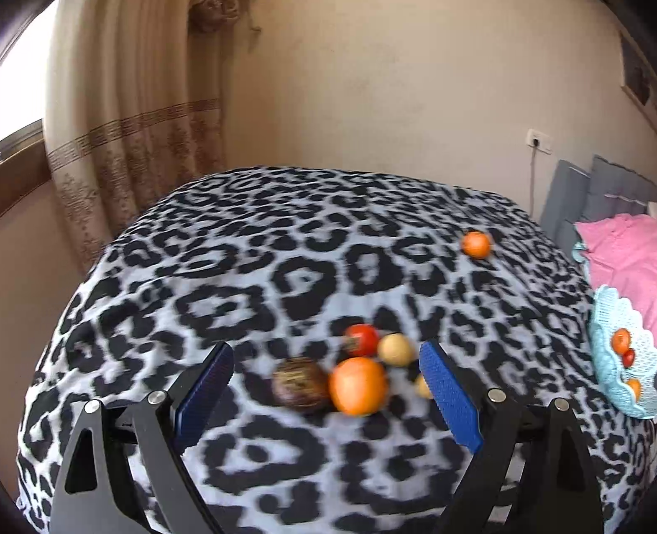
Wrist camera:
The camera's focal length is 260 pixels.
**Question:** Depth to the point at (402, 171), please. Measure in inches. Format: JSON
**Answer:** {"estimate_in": 42.4}

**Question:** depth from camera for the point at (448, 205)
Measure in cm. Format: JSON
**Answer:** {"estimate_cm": 42.7}

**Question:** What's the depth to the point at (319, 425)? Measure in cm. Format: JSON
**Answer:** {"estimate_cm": 15.2}

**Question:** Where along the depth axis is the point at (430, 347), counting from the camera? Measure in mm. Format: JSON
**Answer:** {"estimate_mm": 99}

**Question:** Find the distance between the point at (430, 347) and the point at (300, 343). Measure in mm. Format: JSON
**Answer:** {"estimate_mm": 127}

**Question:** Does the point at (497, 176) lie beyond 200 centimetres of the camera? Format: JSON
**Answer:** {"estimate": false}

